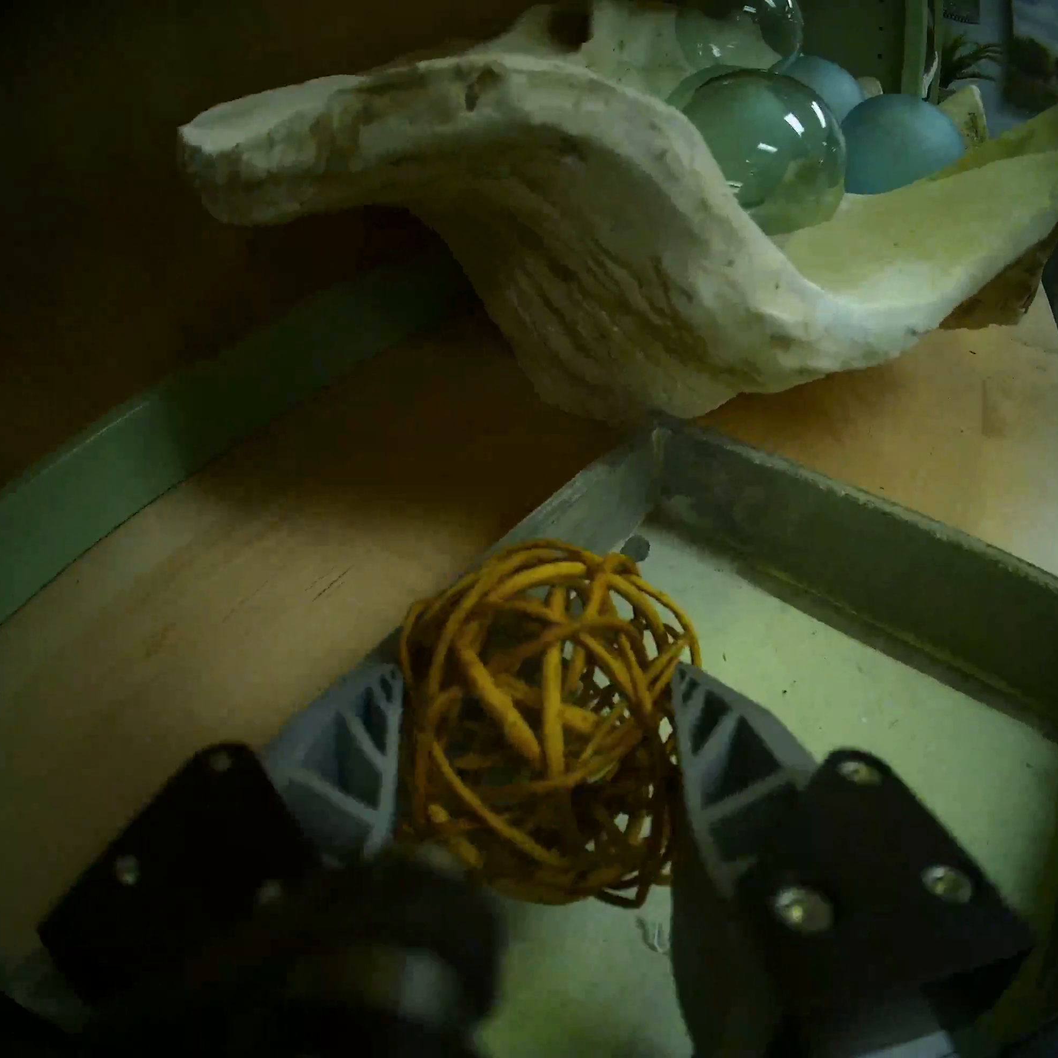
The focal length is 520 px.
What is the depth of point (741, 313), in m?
0.118
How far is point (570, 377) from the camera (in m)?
0.231
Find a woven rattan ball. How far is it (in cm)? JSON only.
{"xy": [540, 773], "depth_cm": 9.8}
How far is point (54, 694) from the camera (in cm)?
18.7
